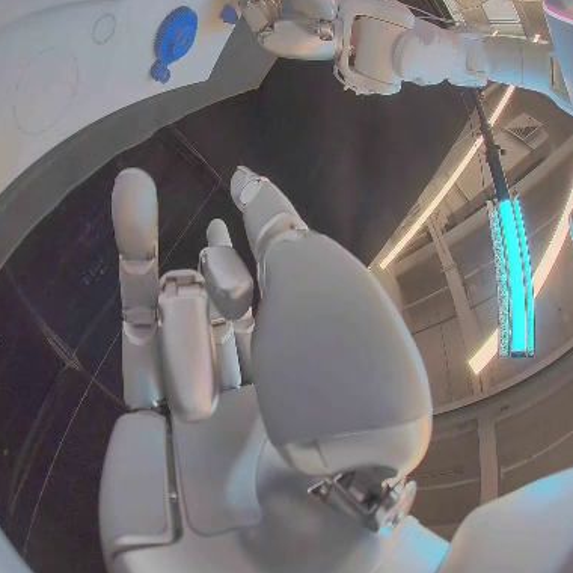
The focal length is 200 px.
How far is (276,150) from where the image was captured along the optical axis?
3.069 ft

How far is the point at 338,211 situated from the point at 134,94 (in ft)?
3.748

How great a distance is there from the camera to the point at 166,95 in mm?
222

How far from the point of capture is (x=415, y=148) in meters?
0.989

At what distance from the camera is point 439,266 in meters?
2.364

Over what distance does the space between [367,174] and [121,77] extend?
3.898 feet

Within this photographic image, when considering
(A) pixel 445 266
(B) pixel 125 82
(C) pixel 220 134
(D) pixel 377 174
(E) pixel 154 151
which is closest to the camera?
(B) pixel 125 82

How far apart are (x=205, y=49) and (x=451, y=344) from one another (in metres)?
3.038

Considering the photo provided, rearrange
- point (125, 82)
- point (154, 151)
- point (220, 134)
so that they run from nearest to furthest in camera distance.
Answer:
point (125, 82) < point (154, 151) < point (220, 134)

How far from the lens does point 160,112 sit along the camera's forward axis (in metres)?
0.239

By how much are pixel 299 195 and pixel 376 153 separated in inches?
19.48

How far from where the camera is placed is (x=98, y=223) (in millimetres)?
497

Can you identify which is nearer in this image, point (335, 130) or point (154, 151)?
point (154, 151)

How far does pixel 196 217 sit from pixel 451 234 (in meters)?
3.225

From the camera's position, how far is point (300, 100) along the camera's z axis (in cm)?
81.3

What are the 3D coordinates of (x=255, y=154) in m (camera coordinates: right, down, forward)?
(-0.154, -0.533, 0.927)

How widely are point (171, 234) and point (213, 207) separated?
214 mm

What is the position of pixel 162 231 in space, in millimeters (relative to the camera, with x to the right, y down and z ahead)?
(-463, -157, 656)

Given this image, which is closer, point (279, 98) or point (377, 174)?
point (279, 98)

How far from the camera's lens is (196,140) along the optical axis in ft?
2.618

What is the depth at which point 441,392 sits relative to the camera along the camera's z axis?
187.8 cm

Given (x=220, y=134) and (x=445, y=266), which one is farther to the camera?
(x=445, y=266)

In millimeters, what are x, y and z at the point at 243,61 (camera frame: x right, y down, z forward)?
(-99, -429, 355)
